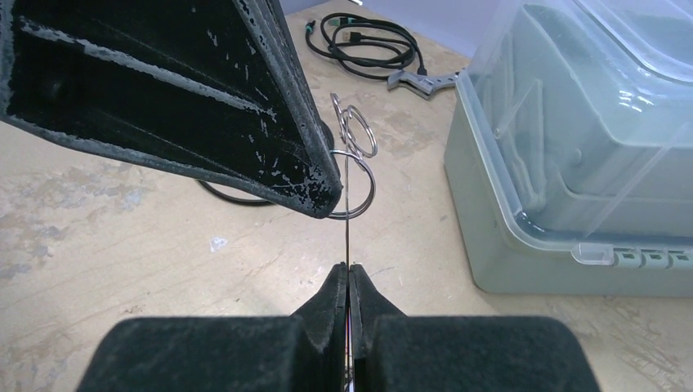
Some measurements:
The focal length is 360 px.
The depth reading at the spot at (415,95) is 53.1 cm.
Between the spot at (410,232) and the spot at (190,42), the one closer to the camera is the spot at (190,42).
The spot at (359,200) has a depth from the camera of 39.0 cm.
